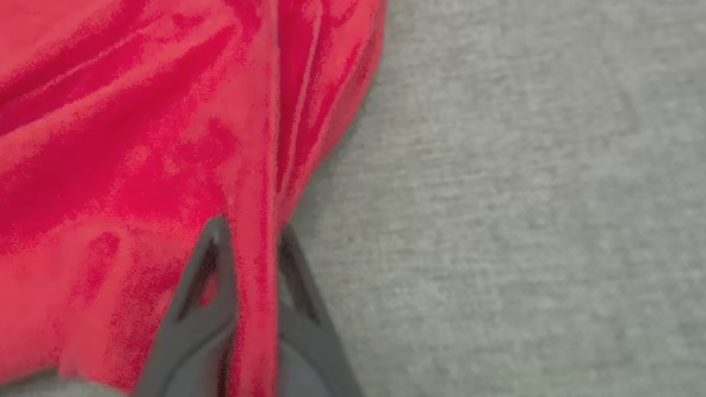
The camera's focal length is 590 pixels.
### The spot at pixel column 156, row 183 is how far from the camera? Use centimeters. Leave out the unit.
11.6

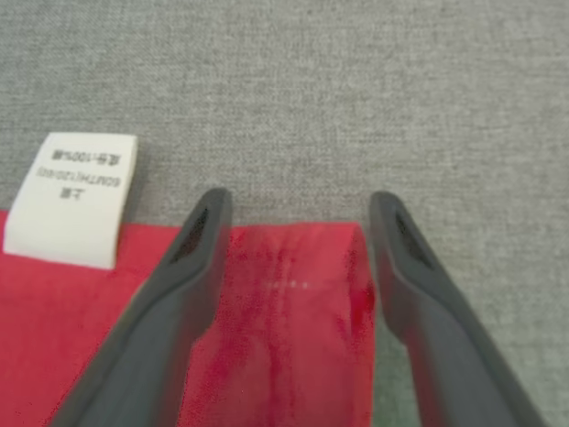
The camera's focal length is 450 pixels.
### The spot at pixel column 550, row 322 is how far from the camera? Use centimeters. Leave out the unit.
10.1

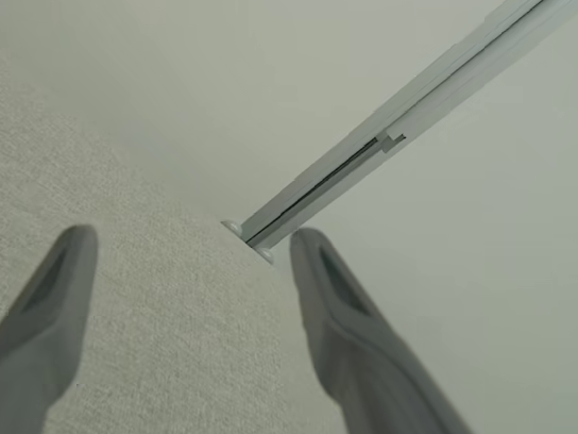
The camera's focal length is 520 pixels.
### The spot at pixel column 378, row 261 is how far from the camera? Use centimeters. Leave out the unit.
85.7

